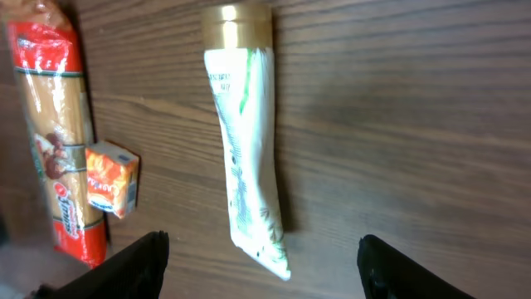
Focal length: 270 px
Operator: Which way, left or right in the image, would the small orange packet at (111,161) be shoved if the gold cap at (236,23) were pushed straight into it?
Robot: left
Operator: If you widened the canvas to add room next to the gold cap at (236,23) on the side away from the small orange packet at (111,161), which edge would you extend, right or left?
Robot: right
